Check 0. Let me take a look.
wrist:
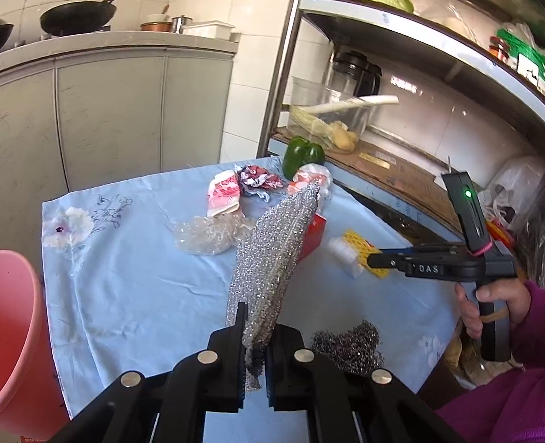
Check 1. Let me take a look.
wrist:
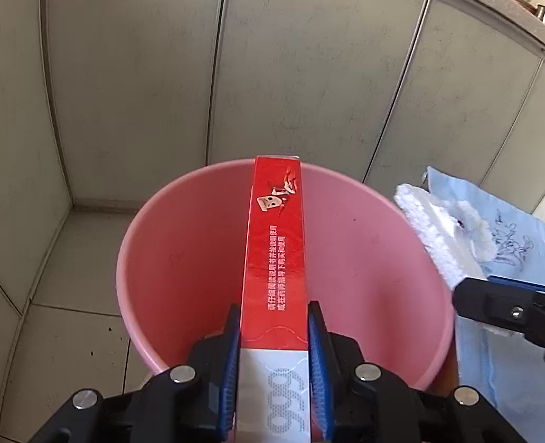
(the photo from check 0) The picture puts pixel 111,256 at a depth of 23cm.
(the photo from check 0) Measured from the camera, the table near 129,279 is 22cm away.
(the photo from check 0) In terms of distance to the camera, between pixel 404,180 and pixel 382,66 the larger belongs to pixel 382,66.
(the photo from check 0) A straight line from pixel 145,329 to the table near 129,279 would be 6cm long.
